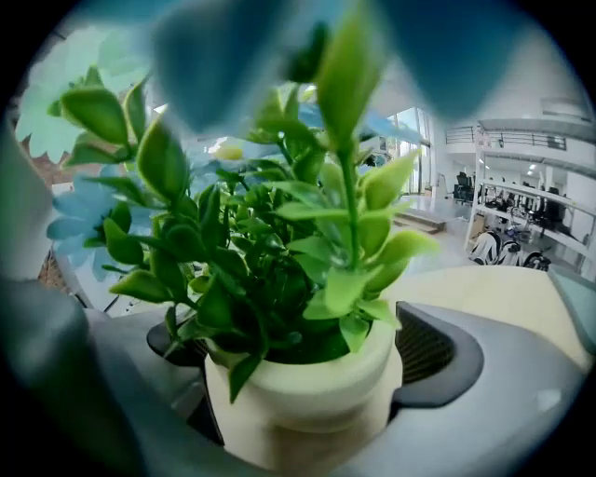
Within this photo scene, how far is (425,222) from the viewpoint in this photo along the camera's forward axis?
2103 mm

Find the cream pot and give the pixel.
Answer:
[312, 396]

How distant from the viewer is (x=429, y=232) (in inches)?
73.26

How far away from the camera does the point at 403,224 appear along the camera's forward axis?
7.647ft
